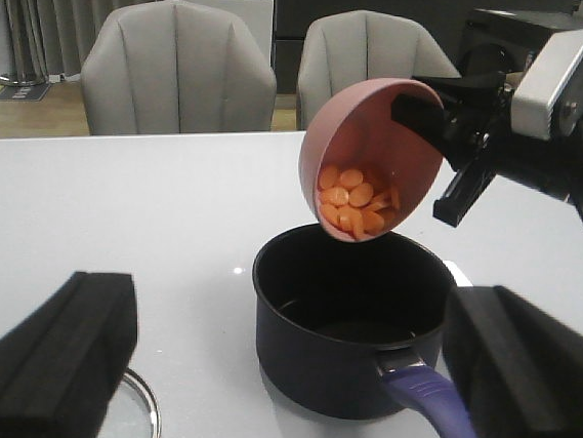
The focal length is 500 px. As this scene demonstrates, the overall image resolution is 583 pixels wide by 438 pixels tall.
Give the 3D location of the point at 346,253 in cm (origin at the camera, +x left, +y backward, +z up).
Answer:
(-5.3, -48.4, -3.3)

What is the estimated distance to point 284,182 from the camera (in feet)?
2.481

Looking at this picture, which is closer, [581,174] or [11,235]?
[581,174]

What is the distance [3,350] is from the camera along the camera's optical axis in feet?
0.255

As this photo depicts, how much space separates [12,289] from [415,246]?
39.4cm

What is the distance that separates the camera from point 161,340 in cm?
46.0

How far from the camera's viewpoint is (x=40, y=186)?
69.8cm

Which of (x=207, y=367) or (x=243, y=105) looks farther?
(x=243, y=105)

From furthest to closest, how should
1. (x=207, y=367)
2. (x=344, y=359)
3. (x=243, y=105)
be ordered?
(x=243, y=105)
(x=207, y=367)
(x=344, y=359)

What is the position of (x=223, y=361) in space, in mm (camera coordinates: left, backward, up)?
(59, -443, -123)

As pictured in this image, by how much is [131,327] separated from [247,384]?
34.2 cm

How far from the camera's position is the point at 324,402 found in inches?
15.27

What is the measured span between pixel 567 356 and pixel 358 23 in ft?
4.658

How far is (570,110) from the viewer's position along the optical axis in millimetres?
249

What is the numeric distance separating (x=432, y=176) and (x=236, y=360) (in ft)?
0.748

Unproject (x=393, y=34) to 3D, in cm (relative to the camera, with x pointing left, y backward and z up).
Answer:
(-28.6, -138.5, 51.5)

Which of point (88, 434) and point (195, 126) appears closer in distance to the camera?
point (88, 434)

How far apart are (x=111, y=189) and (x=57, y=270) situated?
0.188 meters

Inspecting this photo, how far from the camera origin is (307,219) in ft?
2.181

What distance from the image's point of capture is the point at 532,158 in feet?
1.020

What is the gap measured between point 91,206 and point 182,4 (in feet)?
2.772

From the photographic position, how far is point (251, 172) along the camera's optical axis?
2.549 ft

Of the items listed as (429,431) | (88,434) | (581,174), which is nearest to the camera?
(88,434)
